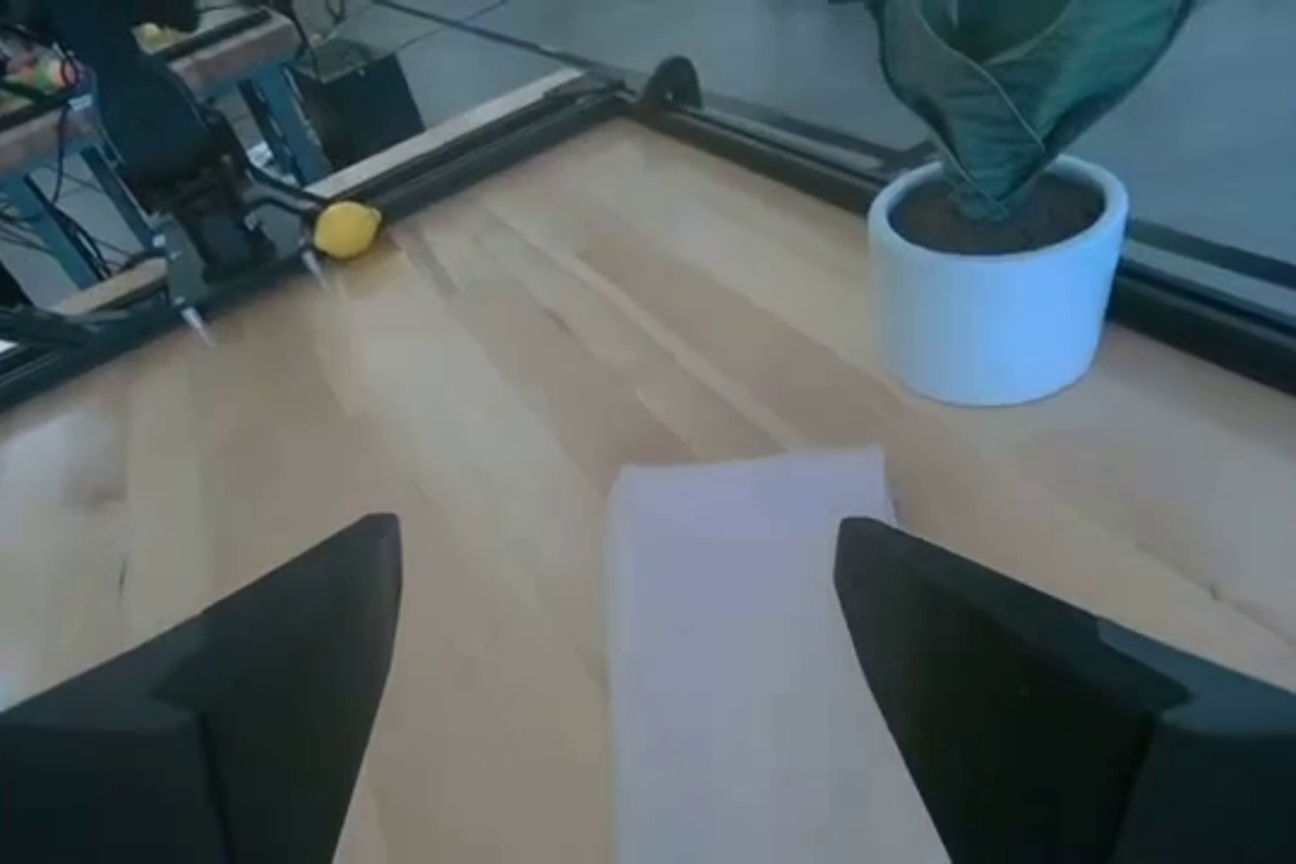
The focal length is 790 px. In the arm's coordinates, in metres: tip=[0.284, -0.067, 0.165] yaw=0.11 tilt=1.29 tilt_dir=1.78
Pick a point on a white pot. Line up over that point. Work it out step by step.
White pot: at (987, 315)
Spot straight below the gripper: below the image
Gap right in the image ~ 0.127 m
Gap up in the image ~ 0.199 m
Image right, in the arm's axes = (cos(yaw), sin(yaw)) = (cos(0.11), sin(0.11)) = (0.994, 0.110)
Image up, in the arm's axes = (-sin(yaw), cos(yaw)) = (-0.110, 0.994)
Move = gap right * image right + gap up * image up = 0.127 * (0.994, 0.110) + 0.199 * (-0.110, 0.994) = (0.104, 0.212) m
New position = tip + move = (0.284, -0.067) + (0.104, 0.212) = (0.388, 0.145) m
Distance to move = sqrt(0.104**2 + 0.212**2) = 0.236 m
Lined up already (within 0.02 m)? 0.236 >= 0.02, so no
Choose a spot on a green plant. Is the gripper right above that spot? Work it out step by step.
Green plant: at (1009, 70)
Spot straight below the gripper: below the image
Gap right in the image ~ 0.131 m
Gap up in the image ~ 0.196 m
Image right, in the arm's axes = (cos(yaw), sin(yaw)) = (cos(0.11), sin(0.11)) = (0.994, 0.110)
Image up, in the arm's axes = (-sin(yaw), cos(yaw)) = (-0.110, 0.994)
Move = gap right * image right + gap up * image up = 0.131 * (0.994, 0.110) + 0.196 * (-0.110, 0.994) = (0.109, 0.209) m
New position = tip + move = (0.284, -0.067) + (0.109, 0.209) = (0.393, 0.142) m
Distance to move = sqrt(0.109**2 + 0.209**2) = 0.236 m
Lined up (within 0.02 m)? 0.236 >= 0.02, so no
